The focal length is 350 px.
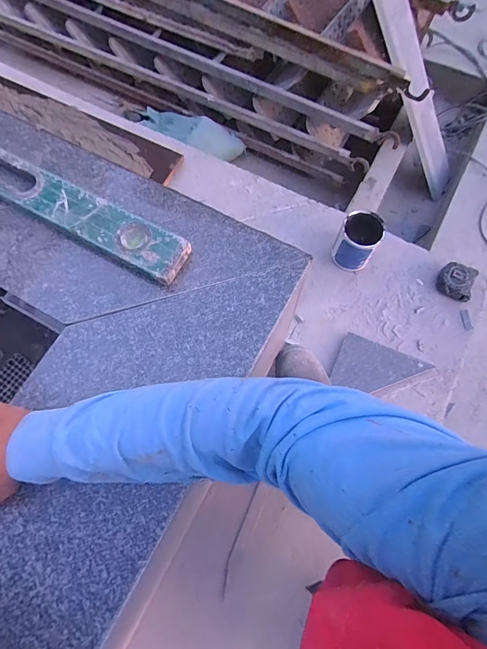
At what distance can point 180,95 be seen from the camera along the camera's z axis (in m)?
2.025

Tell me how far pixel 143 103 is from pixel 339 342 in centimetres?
207.8

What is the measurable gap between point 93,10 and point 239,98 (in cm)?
100.7

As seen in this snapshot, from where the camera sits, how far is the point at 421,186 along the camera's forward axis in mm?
1937

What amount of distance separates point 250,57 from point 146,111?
2.473 feet

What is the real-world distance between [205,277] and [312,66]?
63.86 inches

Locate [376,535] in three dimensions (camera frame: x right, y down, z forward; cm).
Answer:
(7.7, 12.2, 20.1)

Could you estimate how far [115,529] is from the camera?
13.48 inches

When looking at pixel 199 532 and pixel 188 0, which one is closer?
pixel 199 532

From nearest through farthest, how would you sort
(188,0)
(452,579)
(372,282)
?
(452,579) → (372,282) → (188,0)

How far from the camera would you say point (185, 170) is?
3.486 feet

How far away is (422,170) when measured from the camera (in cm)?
191.8

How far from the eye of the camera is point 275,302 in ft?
1.361

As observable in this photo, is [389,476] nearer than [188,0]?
Yes

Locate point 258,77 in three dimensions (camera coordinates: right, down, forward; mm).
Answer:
(75, -1257, 1771)

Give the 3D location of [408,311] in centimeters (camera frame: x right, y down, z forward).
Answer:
(42.0, -3.4, 88.3)

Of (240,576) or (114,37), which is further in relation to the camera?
(114,37)

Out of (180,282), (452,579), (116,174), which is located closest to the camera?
(452,579)

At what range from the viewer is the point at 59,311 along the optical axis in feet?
1.379

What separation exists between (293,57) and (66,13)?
149.6 centimetres

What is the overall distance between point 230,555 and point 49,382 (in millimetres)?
557

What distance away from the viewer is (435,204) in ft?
6.213

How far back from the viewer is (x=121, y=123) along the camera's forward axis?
107.9 centimetres
